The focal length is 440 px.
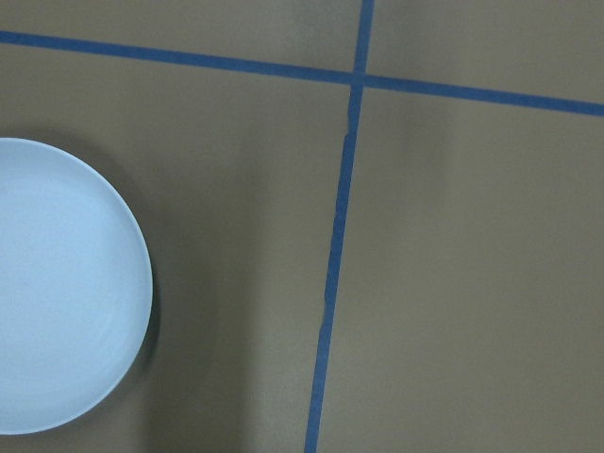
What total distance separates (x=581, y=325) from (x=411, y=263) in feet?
0.509

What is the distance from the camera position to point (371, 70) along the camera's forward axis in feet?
1.227

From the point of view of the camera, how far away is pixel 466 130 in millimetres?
374

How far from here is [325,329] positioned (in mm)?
369

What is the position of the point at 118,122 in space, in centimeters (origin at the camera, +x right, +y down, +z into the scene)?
(-15.9, -8.8, 37.5)

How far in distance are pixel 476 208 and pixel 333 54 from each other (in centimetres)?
18.0

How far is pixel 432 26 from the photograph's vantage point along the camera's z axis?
1.236 ft

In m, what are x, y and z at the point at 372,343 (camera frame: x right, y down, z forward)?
(0.059, 0.101, 0.371)

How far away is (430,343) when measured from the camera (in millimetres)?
371

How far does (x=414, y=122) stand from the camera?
0.374m

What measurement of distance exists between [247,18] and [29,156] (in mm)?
212

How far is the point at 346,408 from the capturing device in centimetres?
37.0

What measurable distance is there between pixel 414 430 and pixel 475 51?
32.9 centimetres

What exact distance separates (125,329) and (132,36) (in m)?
0.248

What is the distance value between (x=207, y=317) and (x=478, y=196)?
0.253 m

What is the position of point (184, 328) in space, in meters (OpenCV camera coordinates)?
(-0.101, 0.088, 0.370)

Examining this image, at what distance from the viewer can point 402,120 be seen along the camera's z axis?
37.4cm

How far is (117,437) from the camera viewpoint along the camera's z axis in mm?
369
